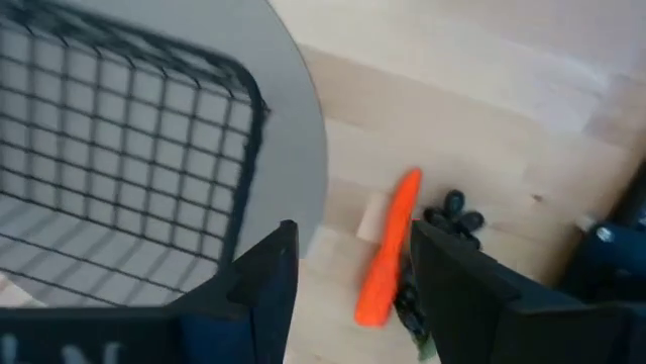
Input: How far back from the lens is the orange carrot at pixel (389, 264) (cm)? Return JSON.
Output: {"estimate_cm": 27.2}
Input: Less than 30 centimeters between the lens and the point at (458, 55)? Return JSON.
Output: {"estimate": true}
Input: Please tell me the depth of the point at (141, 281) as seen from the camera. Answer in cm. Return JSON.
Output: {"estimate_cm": 33.3}
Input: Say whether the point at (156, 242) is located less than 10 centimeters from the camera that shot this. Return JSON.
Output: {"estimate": false}
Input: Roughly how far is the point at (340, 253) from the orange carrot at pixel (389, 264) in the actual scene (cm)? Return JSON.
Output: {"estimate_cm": 4.8}
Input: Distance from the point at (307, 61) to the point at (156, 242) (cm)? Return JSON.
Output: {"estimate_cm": 22.5}
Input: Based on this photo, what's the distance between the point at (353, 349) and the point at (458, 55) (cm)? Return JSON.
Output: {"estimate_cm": 28.8}
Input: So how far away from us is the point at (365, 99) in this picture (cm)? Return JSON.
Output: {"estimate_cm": 26.2}
